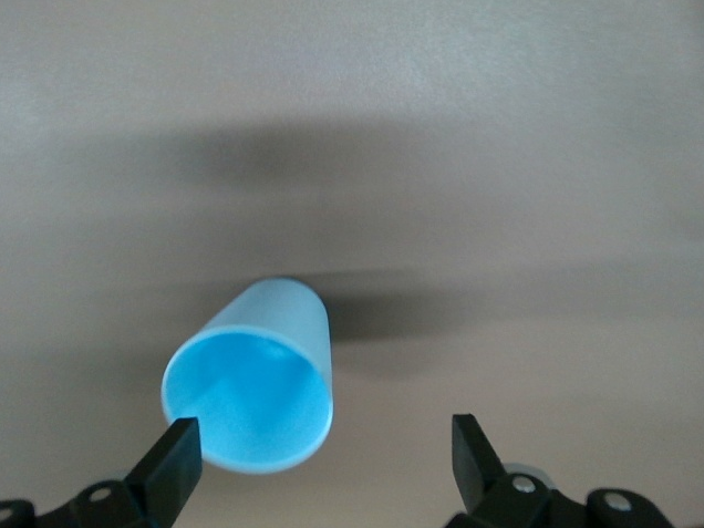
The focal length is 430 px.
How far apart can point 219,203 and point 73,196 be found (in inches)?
3.31

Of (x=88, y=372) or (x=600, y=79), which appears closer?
(x=600, y=79)

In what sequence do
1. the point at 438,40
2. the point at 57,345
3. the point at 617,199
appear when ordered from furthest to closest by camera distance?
the point at 57,345
the point at 617,199
the point at 438,40

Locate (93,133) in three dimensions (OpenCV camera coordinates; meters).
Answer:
(-0.140, -0.071, 0.232)

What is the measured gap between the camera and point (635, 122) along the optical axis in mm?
216

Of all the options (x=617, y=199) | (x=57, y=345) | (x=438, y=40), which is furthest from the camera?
(x=57, y=345)

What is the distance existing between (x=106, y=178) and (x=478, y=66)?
209 millimetres

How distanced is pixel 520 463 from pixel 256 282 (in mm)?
224

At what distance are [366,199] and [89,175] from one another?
0.514 ft

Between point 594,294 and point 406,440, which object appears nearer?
point 594,294

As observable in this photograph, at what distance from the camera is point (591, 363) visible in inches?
10.60

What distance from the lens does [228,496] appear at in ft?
1.046

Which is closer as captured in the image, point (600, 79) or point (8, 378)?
point (600, 79)

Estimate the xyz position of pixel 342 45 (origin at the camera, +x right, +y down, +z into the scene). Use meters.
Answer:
(-0.005, -0.108, 0.211)

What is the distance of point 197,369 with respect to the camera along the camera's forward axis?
0.721ft

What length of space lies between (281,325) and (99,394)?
0.185m

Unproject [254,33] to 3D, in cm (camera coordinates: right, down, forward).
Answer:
(-4.8, -11.4, 21.1)

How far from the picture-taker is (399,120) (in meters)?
0.224

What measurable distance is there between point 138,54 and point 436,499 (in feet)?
1.114

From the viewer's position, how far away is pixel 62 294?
0.267 meters

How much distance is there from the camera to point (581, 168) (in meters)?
0.227

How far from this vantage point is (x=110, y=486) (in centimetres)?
10.6

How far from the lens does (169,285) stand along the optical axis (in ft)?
0.867
